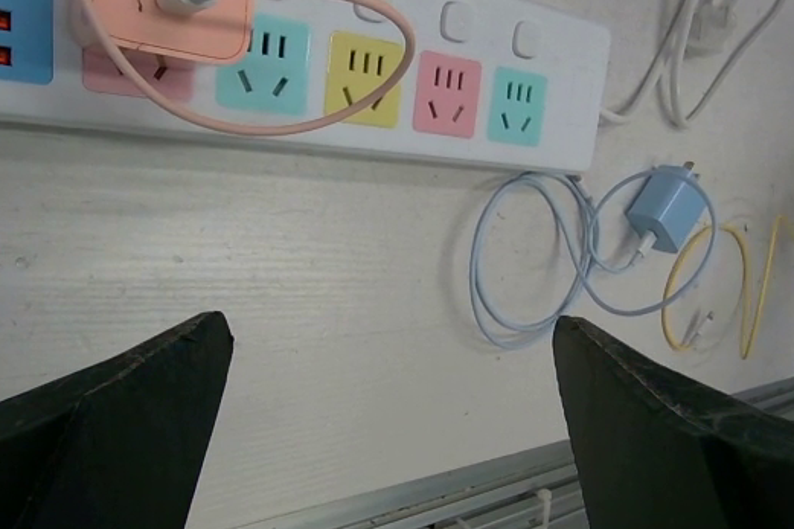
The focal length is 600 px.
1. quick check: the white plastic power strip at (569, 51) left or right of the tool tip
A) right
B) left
A
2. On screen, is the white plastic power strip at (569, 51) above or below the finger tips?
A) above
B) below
A
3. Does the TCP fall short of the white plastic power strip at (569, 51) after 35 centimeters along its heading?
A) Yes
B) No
B
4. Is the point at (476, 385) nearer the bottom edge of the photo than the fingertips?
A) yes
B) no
A
